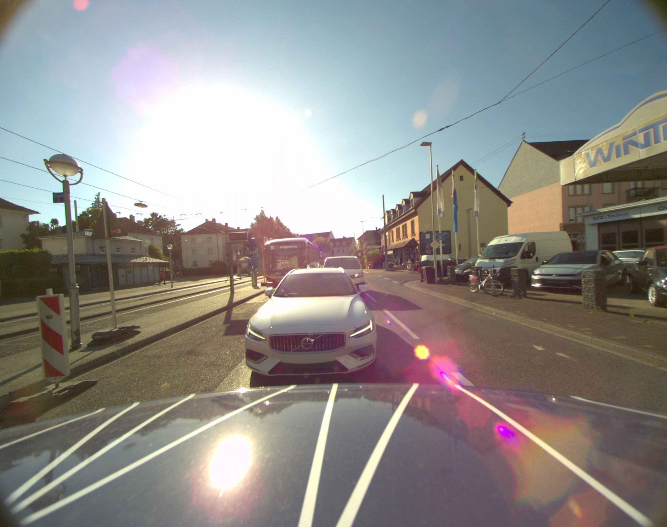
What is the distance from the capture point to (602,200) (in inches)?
1139

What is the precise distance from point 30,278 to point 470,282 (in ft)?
102

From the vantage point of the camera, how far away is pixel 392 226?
40.7 m

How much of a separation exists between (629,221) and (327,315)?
21583 mm

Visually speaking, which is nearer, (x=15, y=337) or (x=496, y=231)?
(x=15, y=337)

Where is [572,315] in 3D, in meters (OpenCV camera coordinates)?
(6.21, 1.34, 6.09)

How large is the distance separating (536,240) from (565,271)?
2805 mm

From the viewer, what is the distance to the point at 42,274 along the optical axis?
65.0ft

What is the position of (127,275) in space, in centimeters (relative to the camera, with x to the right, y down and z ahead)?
(-2296, 138, 2673)

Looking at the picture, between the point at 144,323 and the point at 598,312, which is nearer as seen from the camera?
the point at 598,312

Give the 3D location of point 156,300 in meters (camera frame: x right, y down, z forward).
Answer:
(-9.78, 2.02, 13.23)

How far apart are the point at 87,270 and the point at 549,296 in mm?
36336

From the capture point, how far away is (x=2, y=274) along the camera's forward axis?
18.9m

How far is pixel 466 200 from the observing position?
94.5ft

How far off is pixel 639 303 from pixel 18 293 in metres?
33.8

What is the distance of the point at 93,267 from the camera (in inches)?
977

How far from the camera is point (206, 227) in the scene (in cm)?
6072

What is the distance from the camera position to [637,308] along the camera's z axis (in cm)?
623

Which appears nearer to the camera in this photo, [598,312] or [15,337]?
[598,312]

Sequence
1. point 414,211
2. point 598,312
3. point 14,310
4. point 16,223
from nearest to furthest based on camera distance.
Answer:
1. point 598,312
2. point 14,310
3. point 414,211
4. point 16,223

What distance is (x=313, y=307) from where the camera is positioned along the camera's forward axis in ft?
12.5

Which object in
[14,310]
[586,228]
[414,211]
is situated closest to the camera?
[14,310]

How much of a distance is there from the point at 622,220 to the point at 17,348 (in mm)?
27499
